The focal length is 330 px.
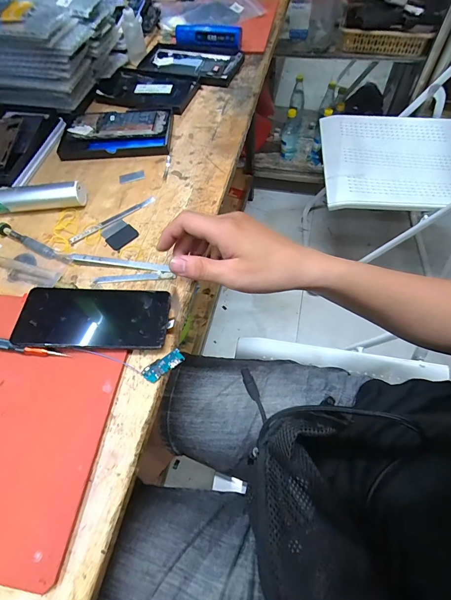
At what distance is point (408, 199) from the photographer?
856 millimetres

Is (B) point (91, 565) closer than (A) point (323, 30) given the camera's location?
Yes

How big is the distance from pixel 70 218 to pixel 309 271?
1.119ft

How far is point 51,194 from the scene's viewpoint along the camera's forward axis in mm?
454

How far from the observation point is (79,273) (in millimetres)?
411

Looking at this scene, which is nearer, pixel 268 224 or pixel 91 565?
pixel 91 565

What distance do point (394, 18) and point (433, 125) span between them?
32.4 cm

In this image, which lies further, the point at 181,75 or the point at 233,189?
the point at 233,189

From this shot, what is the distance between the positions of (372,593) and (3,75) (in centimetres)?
80.5

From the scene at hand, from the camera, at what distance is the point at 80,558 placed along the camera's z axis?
26.8 centimetres

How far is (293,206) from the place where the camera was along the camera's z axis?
1.496 meters

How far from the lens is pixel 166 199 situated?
46.8 centimetres

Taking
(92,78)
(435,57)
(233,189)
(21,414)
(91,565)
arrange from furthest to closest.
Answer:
1. (233,189)
2. (435,57)
3. (92,78)
4. (21,414)
5. (91,565)

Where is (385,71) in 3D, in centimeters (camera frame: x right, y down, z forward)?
(57.8, -82.7, 118.7)

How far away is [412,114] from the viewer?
1.057 metres

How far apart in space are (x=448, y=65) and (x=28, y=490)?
135.6 centimetres

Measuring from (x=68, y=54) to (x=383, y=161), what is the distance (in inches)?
32.66

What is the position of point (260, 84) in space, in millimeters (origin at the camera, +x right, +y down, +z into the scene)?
(65, -402, 614)

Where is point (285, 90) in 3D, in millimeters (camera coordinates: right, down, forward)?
(279, -976, 1529)

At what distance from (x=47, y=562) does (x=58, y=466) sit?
0.228 feet

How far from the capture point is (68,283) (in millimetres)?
404

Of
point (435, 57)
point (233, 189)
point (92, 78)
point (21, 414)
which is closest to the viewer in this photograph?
point (21, 414)

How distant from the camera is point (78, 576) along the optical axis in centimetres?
26.2
